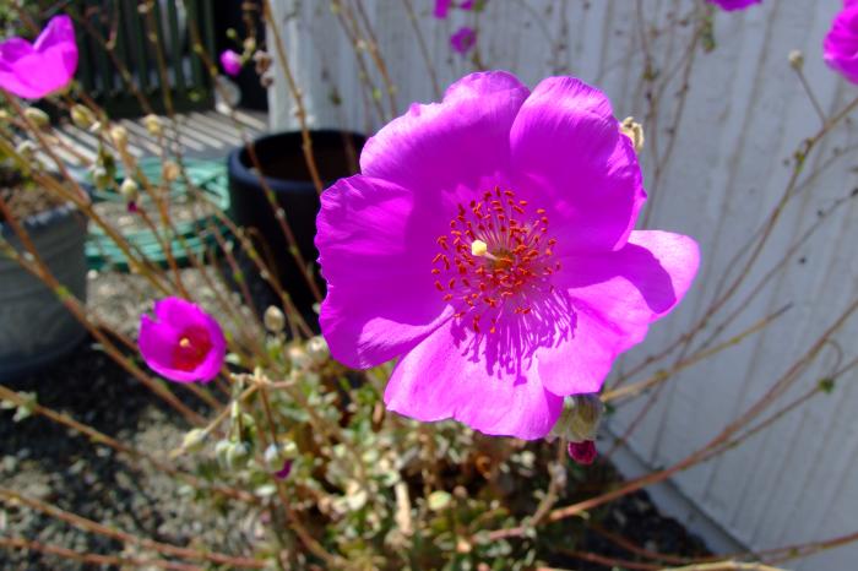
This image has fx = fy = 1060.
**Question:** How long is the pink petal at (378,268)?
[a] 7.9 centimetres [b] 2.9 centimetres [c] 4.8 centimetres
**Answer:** b

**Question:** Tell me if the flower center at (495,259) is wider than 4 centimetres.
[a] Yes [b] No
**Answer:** b

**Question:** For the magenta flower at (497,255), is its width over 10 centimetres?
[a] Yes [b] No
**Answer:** b

